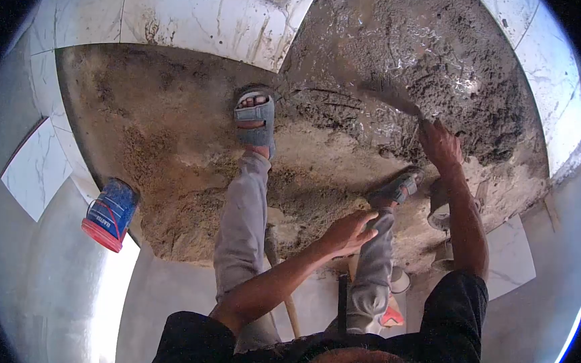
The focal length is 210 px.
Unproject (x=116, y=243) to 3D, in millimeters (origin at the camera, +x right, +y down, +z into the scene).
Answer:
(-1044, 347, 857)

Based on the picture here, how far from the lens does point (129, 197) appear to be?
979mm

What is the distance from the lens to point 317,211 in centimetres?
83.7

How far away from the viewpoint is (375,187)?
2.538 ft

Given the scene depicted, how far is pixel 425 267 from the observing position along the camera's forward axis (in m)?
1.472

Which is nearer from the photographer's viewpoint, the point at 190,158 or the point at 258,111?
the point at 258,111

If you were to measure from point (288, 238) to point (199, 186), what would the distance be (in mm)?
565

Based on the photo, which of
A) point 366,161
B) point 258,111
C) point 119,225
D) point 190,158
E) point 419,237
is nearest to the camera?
point 258,111

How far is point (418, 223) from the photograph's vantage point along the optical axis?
989mm

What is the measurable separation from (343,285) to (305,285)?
3.222 feet

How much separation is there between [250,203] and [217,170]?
368 millimetres

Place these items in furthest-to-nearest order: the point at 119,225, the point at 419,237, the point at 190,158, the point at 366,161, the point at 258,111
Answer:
the point at 419,237 > the point at 119,225 > the point at 190,158 > the point at 366,161 > the point at 258,111

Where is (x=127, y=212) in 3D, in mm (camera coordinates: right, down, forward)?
(-982, 170, 942)

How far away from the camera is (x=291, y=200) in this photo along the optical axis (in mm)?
818

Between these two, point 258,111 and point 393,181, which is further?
point 393,181

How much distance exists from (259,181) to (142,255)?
0.884 m

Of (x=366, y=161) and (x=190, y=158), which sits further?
(x=190, y=158)

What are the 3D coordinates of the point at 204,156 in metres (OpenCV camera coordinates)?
(-0.335, -0.101, 0.760)

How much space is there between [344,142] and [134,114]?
31.77 inches

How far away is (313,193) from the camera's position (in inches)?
31.95

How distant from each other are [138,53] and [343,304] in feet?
3.066

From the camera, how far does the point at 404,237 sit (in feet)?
3.764

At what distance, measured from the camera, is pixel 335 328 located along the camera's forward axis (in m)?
0.417
